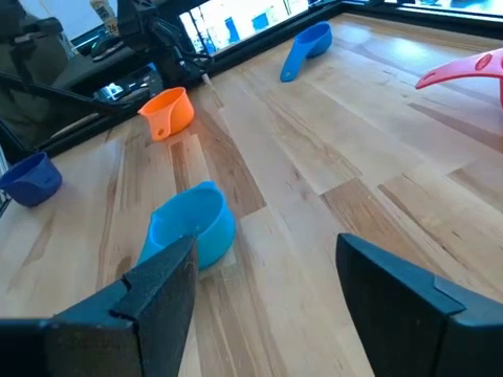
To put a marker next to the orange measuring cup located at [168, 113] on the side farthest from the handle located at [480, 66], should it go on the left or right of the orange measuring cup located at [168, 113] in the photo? left
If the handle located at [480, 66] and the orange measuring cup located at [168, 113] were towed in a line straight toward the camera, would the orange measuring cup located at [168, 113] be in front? no
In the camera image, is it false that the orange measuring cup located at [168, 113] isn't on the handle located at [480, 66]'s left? yes
